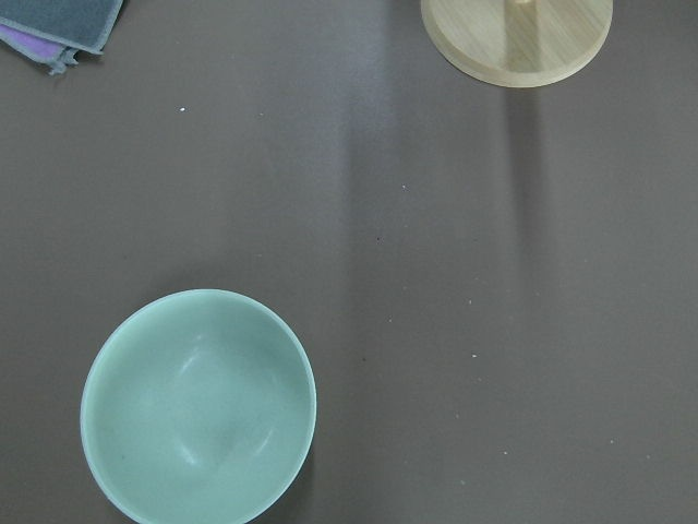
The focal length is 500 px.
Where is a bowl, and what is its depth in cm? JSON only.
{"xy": [197, 409], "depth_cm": 33.5}
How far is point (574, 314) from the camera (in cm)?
34.9
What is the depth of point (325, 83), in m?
0.395
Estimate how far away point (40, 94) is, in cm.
39.9
